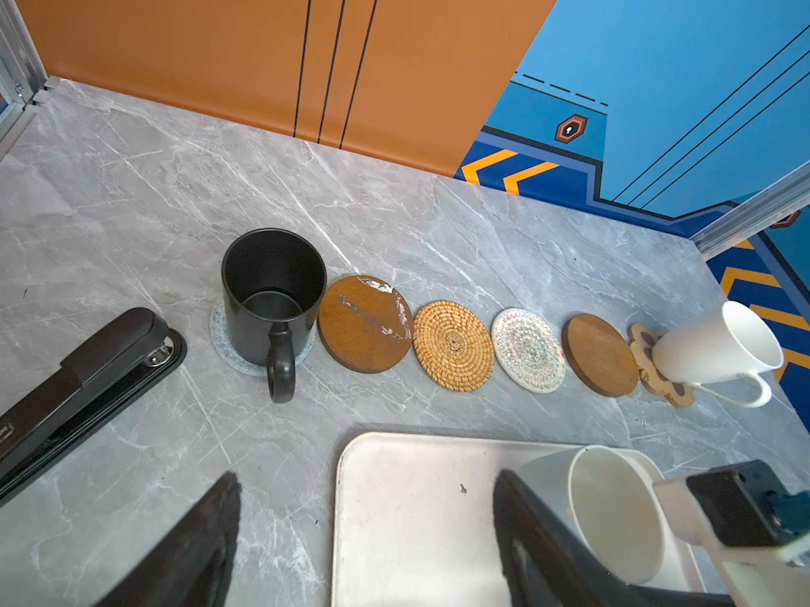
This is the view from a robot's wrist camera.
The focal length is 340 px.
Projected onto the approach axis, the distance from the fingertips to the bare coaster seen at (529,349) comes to 29.4 cm.
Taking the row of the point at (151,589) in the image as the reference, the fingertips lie above it.
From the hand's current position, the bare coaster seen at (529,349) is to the right.
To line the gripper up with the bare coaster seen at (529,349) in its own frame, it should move 20.8 cm to the right and 16.0 cm down.
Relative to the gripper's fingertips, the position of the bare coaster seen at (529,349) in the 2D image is higher.
